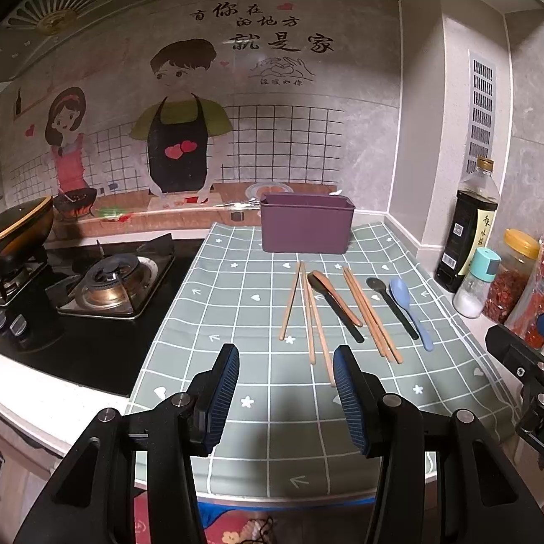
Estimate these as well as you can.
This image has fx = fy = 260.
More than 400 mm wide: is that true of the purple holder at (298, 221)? No.
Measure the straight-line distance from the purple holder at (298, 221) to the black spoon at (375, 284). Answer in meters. 0.190 m.
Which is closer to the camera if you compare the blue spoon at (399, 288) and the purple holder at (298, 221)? The blue spoon.
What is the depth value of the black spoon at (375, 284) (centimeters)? 44.7 cm.
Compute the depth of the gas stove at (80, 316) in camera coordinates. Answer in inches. 13.1 in.
